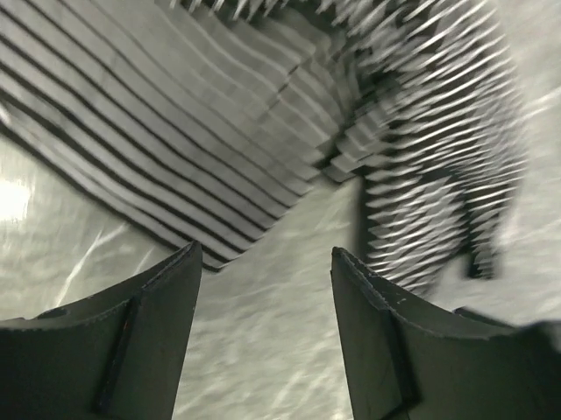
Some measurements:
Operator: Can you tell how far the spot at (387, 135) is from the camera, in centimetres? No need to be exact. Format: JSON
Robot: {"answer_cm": 25}
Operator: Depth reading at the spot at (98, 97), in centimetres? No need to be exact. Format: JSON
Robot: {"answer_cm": 17}
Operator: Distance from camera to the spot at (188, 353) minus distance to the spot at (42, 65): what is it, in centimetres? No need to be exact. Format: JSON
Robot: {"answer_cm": 8}
